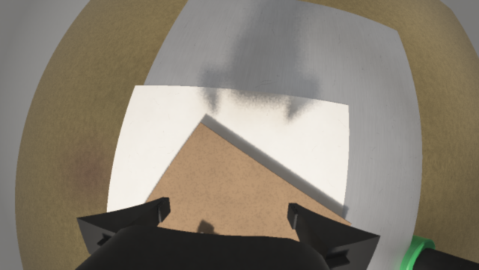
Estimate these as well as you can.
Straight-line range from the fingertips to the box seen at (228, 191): 10.0 centimeters.
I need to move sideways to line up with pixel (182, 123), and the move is 8.4 centimeters to the left.
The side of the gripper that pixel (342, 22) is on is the right.
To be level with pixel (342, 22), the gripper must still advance 19.7 centimeters.
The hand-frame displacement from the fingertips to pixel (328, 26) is 18.9 centimeters to the right, 26.8 centimeters up and 19.5 centimeters forward.
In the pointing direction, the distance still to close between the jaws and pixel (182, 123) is 15.5 centimeters.
